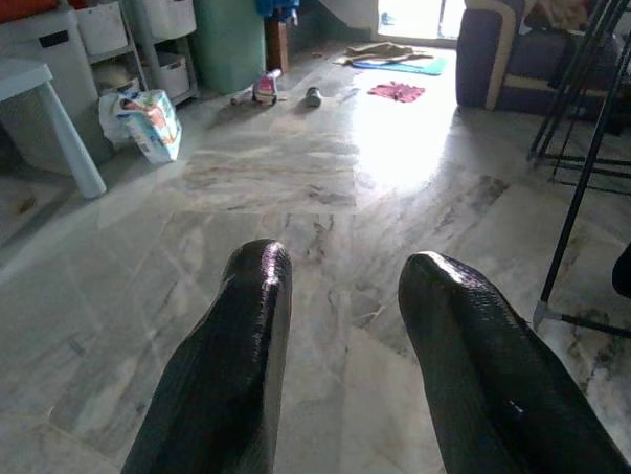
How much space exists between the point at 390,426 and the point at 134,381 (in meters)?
0.543

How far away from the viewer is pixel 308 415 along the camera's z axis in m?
0.848

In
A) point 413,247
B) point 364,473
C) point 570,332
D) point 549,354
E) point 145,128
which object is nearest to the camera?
point 549,354

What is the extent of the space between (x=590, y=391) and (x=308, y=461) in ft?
1.961

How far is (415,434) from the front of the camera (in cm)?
81.7

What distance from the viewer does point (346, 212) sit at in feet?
4.451

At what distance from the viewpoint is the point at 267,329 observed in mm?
72

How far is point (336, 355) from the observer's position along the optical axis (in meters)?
0.953

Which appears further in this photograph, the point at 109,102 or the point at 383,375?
the point at 109,102

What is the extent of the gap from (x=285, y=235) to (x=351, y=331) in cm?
39.4

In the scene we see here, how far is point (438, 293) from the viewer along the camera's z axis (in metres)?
0.080

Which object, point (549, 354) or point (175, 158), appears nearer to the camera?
point (549, 354)

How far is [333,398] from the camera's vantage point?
0.875m

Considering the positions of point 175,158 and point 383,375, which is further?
point 175,158

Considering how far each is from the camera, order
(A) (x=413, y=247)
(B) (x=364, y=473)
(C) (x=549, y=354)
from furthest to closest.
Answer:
(A) (x=413, y=247) → (B) (x=364, y=473) → (C) (x=549, y=354)

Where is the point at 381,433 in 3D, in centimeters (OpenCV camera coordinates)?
(12.7, 37.9, 82.0)

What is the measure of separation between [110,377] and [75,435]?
12.6 centimetres

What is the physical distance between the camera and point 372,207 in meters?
1.381

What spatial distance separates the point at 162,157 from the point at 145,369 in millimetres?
920

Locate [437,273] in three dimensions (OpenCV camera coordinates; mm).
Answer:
(24, 7, 85)

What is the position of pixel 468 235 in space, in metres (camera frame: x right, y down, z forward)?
(0.455, -0.003, 1.268)

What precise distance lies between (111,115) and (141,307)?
0.809 metres

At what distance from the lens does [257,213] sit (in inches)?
53.67
